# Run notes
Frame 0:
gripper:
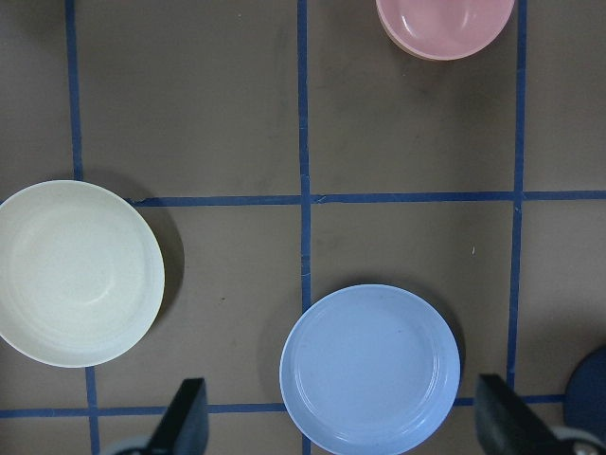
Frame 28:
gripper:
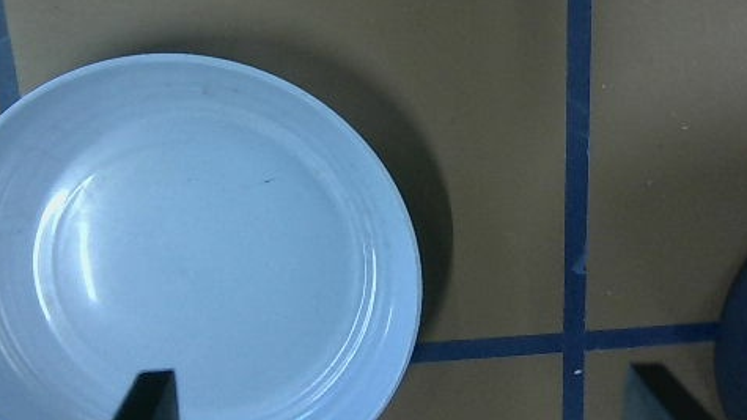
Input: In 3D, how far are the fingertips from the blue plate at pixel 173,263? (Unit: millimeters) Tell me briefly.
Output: About 181 mm straight-line.
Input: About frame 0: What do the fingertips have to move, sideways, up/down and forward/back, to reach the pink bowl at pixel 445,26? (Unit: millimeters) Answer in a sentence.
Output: You'd move 136 mm to the right, 236 mm up and 335 mm forward.
